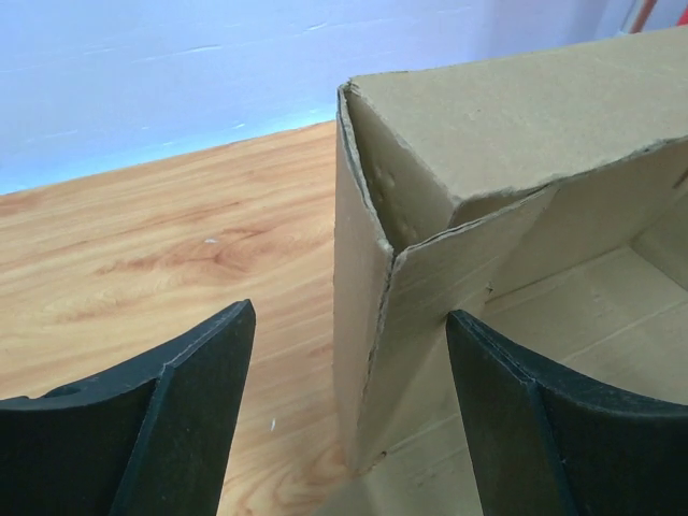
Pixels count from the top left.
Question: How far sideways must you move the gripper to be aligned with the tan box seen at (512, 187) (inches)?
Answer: That's 1.6 in to the right.

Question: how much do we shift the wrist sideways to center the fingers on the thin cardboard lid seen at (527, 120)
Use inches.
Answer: I'd say 2.0 in to the right.

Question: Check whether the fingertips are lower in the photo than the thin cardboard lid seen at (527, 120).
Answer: Yes.

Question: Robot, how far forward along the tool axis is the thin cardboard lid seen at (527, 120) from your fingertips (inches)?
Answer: Roughly 1.1 in.

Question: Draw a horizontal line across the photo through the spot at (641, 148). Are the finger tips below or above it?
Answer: The finger tips appear below the spot at (641, 148) in the photo.

